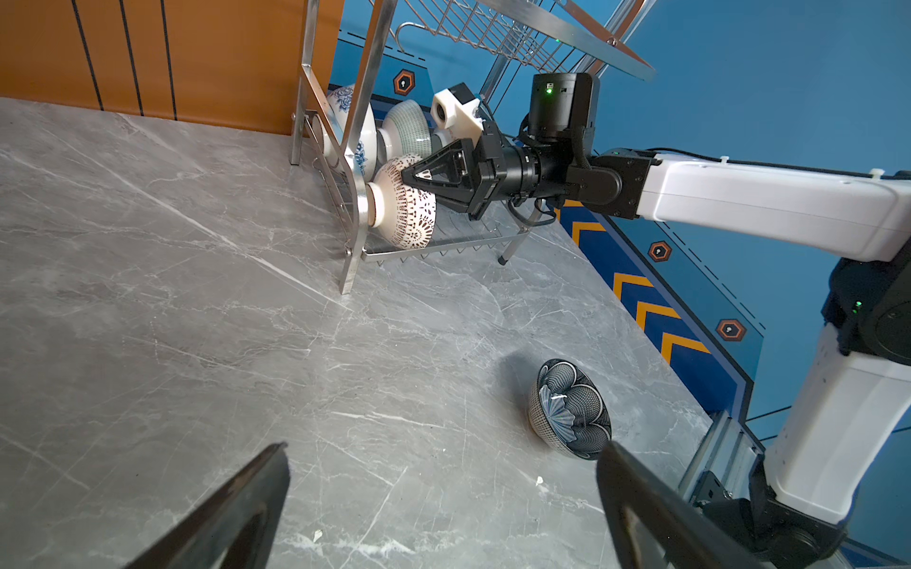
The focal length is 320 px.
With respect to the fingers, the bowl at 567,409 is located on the right.
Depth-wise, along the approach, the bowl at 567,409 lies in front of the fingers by 25.5 centimeters.
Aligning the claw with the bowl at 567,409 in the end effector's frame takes 16.9 centimeters right and 26.1 centimeters down.
